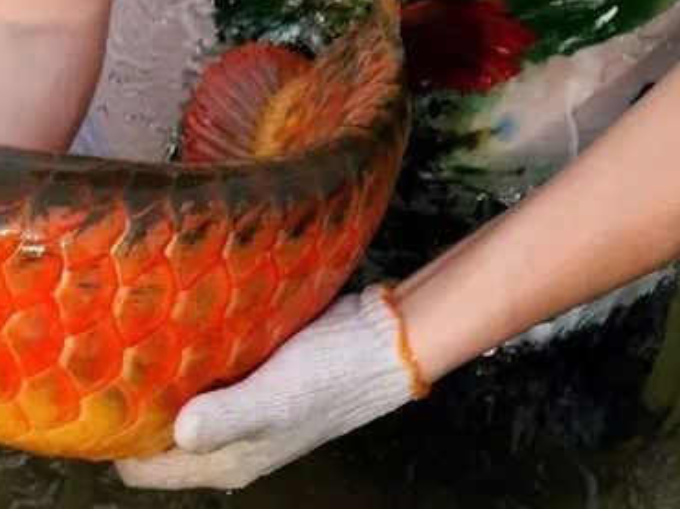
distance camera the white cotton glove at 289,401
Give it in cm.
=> 100.3 cm
